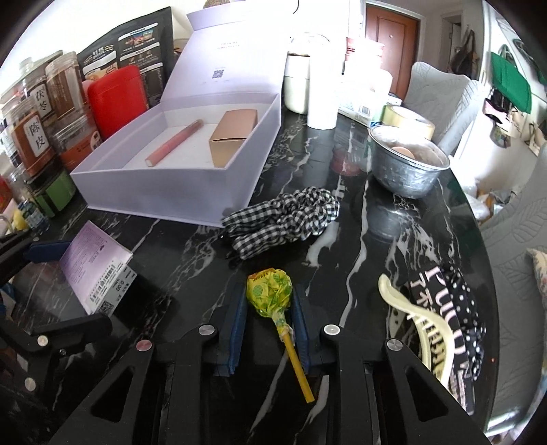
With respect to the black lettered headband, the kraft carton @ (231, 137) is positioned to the left in the frame.
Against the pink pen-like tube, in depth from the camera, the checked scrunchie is closer.
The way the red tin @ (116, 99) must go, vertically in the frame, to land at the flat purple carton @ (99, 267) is down.
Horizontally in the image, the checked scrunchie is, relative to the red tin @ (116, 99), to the right.
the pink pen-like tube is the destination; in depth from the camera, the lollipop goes farther
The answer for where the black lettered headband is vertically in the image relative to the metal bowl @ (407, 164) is down.
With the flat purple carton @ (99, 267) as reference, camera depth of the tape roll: farther.
